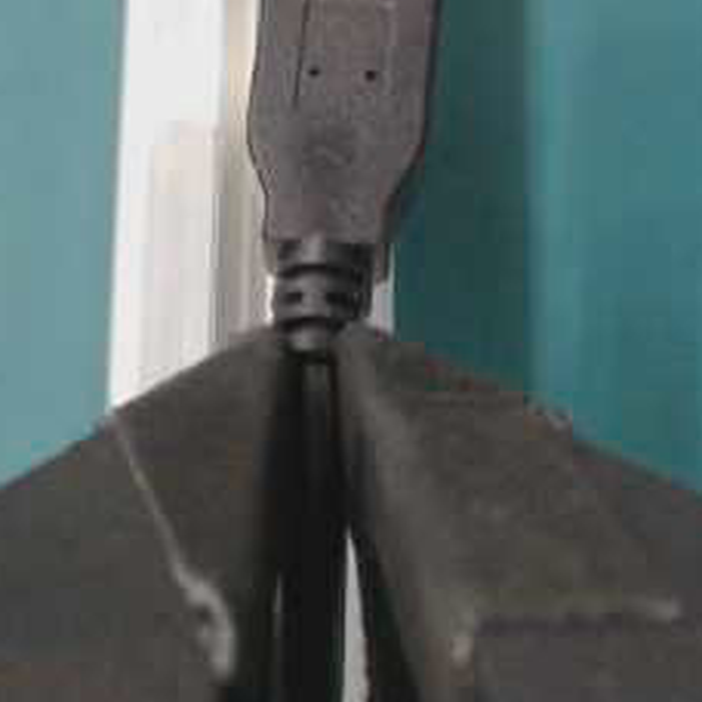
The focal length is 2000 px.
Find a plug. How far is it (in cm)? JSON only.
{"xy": [343, 84], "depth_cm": 16.1}
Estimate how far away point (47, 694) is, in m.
0.075
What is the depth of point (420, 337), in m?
0.239
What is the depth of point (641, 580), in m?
0.088
